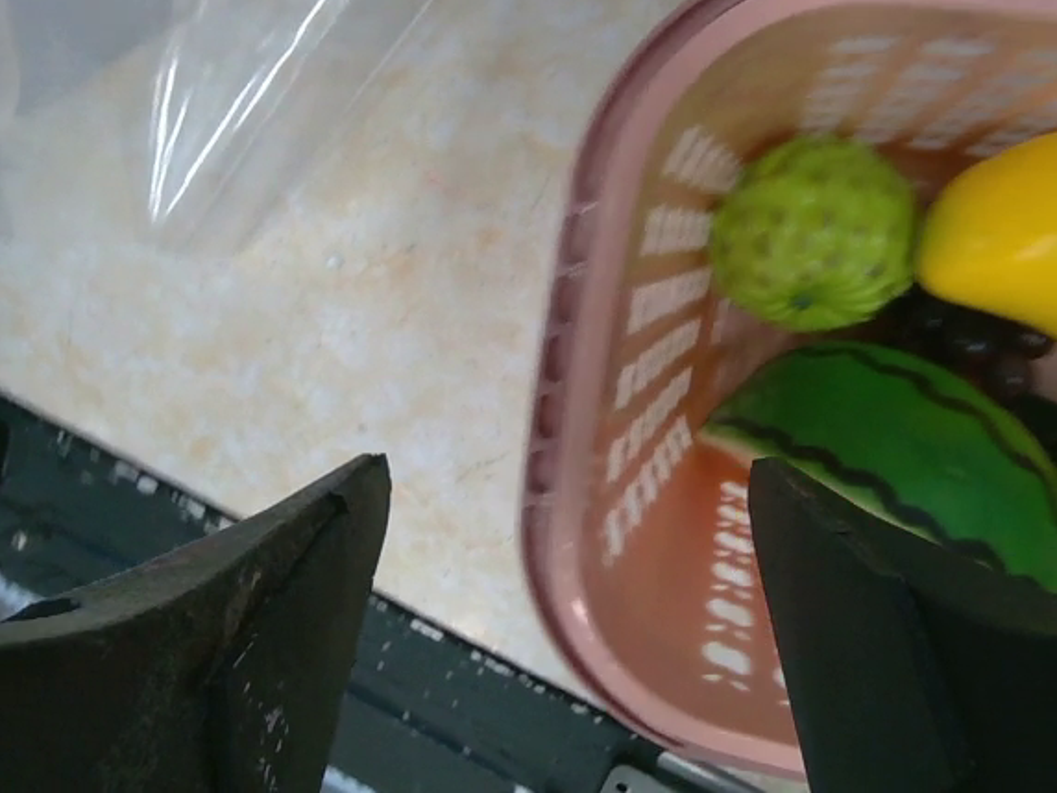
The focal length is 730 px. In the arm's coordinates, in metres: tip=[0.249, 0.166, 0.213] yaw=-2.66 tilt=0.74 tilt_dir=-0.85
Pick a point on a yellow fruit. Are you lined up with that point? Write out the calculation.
Yellow fruit: pixel (1054, 237)
Where the gripper would land if lowered vertically: (603, 409)
Error right in the image ≈ 0.133 m
Error up in the image ≈ 0.045 m
Image right, in the arm's axes = (cos(yaw), sin(yaw)) = (cos(-2.66), sin(-2.66)) = (-0.886, -0.463)
Image up, in the arm's axes = (-sin(yaw), cos(yaw)) = (0.463, -0.886)
Move = error right × image right + error up × image up = 0.133 × (-0.886, -0.463) + 0.045 × (0.463, -0.886) = (-0.097, -0.101) m
Target = tip + move = (0.249, 0.166) + (-0.097, -0.101) = (0.152, 0.065) m
Distance to move = √((-0.097)² + (-0.101)²) = 0.140 m
Lined up (within 0.02 m)? 0.140 ≥ 0.02, so no
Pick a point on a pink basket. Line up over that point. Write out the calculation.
Pink basket: pixel (668, 646)
Where the gripper would land if lowered vertically: (603, 409)
Error right in the image ≈ 0.017 m
Error up in the image ≈ -0.075 m
Image right, in the arm's axes = (cos(yaw), sin(yaw)) = (cos(-2.66), sin(-2.66)) = (-0.886, -0.463)
Image up, in the arm's axes = (-sin(yaw), cos(yaw)) = (0.463, -0.886)
Move = error right × image right + error up × image up = 0.017 × (-0.886, -0.463) + (-0.075) × (0.463, -0.886) = (-0.050, 0.059) m
Target = tip + move = (0.249, 0.166) + (-0.050, 0.059) = (0.199, 0.225) m
Distance to move = √((-0.050)² + 0.059²) = 0.077 m
Lined up to begin with (within 0.02 m)? 0.077 ≥ 0.02, so no
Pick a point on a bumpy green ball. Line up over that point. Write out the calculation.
Bumpy green ball: pixel (812, 237)
Where the gripper would land if lowered vertically: (603, 409)
Error right in the image ≈ 0.058 m
Error up in the image ≈ 0.044 m
Image right, in the arm's axes = (cos(yaw), sin(yaw)) = (cos(-2.66), sin(-2.66)) = (-0.886, -0.463)
Image up, in the arm's axes = (-sin(yaw), cos(yaw)) = (0.463, -0.886)
Move = error right × image right + error up × image up = 0.058 × (-0.886, -0.463) + 0.044 × (0.463, -0.886) = (-0.031, -0.066) m
Target = tip + move = (0.249, 0.166) + (-0.031, -0.066) = (0.218, 0.100) m
Distance to move = √((-0.031)² + (-0.066)²) = 0.073 m
Lined up to begin with (within 0.02 m)? 0.073 ≥ 0.02, so no
